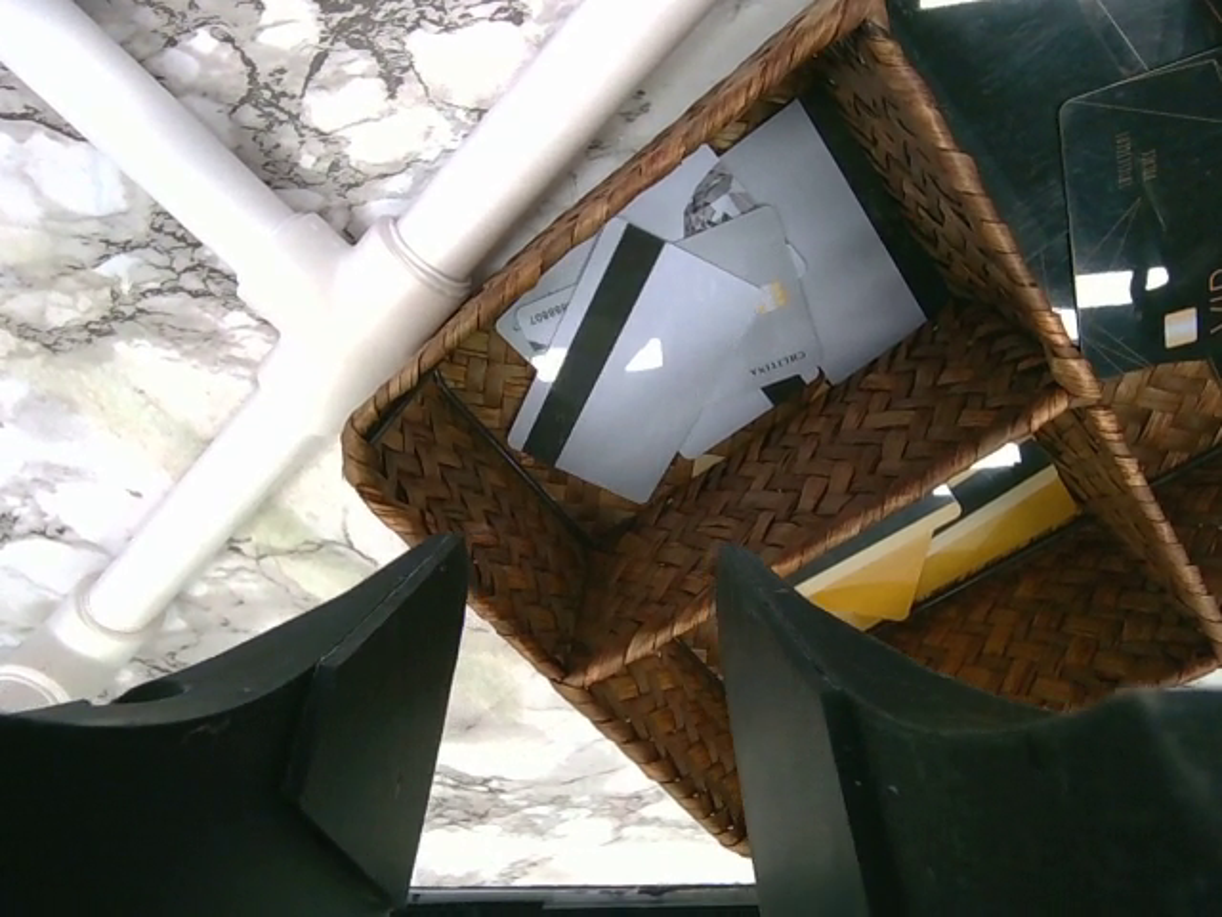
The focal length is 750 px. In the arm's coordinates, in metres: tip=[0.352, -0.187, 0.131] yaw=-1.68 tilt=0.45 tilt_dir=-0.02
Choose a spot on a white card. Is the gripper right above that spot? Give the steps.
White card: at (655, 316)
Spot straight below the gripper: (612, 387)
Offset right in the image ≈ 0.013 m
Offset up in the image ≈ 0.025 m
Image right, in the arm's axes = (cos(yaw), sin(yaw)) = (cos(-1.68), sin(-1.68)) = (-0.109, -0.994)
Image up, in the arm's axes = (-sin(yaw), cos(yaw)) = (0.994, -0.109)
Move = offset right · image right + offset up · image up = 0.013 · (-0.109, -0.994) + 0.025 · (0.994, -0.109) = (0.023, -0.016) m
New position = tip + move = (0.352, -0.187) + (0.023, -0.016) = (0.375, -0.203) m
Distance to move = √(0.023² + (-0.016)²) = 0.028 m
Lined up (within 0.02 m)? 0.028 ≥ 0.02, so no
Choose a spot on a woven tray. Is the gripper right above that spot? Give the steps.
Woven tray: at (592, 581)
Spot straight below the gripper: (612, 387)
Offset right in the image ≈ -0.006 m
Offset up in the image ≈ -0.061 m
Image right, in the arm's axes = (cos(yaw), sin(yaw)) = (cos(-1.68), sin(-1.68)) = (-0.109, -0.994)
Image up, in the arm's axes = (-sin(yaw), cos(yaw)) = (0.994, -0.109)
Move = offset right · image right + offset up · image up = -0.006 · (-0.109, -0.994) + (-0.061) · (0.994, -0.109) = (-0.060, 0.013) m
New position = tip + move = (0.352, -0.187) + (-0.060, 0.013) = (0.292, -0.174) m
Distance to move = √((-0.060)² + 0.013²) = 0.061 m
Lined up (within 0.02 m)? 0.061 ≥ 0.02, so no
